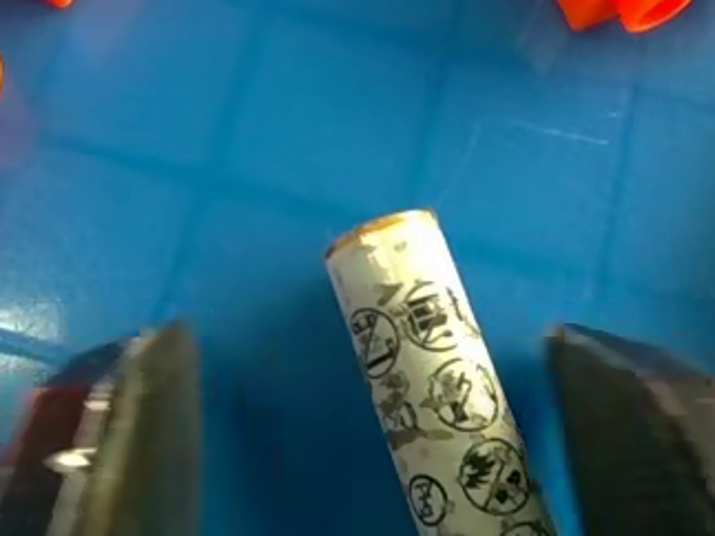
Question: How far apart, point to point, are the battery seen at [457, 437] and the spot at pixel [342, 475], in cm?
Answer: Close to 1.8 cm.

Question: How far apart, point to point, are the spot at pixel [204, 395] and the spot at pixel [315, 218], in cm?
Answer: Close to 2.6 cm.

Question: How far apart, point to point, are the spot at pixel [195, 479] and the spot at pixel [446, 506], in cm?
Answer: Close to 2.9 cm.

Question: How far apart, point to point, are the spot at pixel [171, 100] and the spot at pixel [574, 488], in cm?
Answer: Close to 6.8 cm.

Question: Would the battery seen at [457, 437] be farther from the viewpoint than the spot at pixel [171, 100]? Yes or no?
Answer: No

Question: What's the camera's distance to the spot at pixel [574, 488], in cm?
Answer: Its depth is about 9.9 cm.

